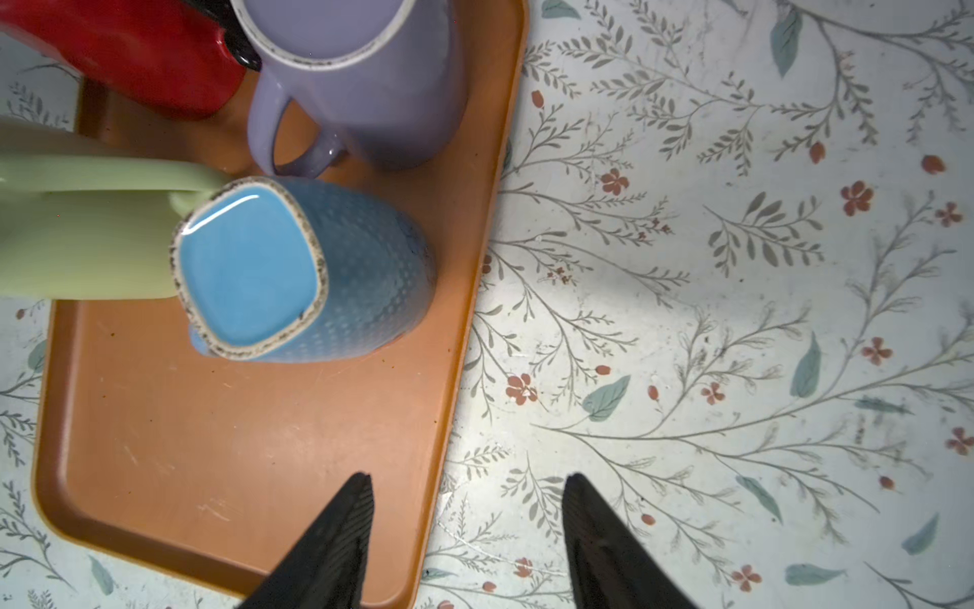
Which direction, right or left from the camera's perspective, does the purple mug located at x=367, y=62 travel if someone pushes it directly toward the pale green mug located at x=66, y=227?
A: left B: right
A
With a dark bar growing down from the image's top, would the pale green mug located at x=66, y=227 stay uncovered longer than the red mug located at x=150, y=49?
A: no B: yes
B
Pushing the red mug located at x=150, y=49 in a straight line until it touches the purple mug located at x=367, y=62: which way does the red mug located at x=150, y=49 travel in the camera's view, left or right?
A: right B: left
A
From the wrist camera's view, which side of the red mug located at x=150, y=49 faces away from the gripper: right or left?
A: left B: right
A
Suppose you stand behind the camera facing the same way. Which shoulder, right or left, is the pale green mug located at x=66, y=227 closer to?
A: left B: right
A
